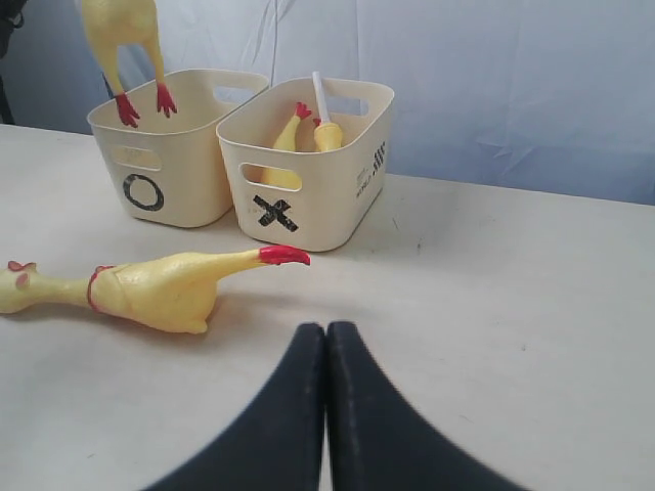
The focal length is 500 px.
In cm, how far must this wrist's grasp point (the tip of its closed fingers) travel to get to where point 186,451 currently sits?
35.5

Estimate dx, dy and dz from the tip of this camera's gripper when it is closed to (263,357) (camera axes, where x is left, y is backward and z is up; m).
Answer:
(0.061, -0.376, -0.100)

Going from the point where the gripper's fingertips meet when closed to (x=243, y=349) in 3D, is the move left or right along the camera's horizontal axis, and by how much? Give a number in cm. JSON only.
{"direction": "left", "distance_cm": 8.3}

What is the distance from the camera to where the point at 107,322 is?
54.8cm

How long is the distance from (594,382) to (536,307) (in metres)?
0.100

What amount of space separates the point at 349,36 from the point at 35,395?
667 millimetres

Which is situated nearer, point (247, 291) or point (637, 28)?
point (247, 291)

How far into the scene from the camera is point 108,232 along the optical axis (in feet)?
2.280

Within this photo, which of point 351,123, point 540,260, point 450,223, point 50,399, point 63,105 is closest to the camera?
point 50,399

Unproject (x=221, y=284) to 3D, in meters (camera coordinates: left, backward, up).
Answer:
(0.123, -0.592, -0.072)

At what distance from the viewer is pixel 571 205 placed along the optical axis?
704 millimetres

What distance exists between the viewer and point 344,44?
2.776ft

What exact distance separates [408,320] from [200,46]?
2.331 feet

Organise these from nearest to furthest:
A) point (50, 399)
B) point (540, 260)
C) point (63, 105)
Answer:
point (50, 399) < point (540, 260) < point (63, 105)

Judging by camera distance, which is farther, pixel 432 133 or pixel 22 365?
pixel 432 133

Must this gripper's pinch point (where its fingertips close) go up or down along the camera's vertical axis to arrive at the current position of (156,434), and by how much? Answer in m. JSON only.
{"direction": "down", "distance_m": 0.147}

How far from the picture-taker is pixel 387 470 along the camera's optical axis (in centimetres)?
6.3

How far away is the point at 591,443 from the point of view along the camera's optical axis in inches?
16.08

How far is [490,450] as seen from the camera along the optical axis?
1.337ft

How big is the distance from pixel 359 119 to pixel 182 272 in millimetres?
383

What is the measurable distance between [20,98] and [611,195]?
4.748ft

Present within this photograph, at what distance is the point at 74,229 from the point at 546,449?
2.056ft

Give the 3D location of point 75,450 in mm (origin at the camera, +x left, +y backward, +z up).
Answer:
(209, -424, -189)

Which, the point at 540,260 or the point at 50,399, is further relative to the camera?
the point at 540,260

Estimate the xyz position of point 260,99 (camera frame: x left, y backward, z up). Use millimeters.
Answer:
(90, -696, 171)

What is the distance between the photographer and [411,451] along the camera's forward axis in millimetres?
67

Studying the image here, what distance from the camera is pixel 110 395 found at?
46.8 centimetres
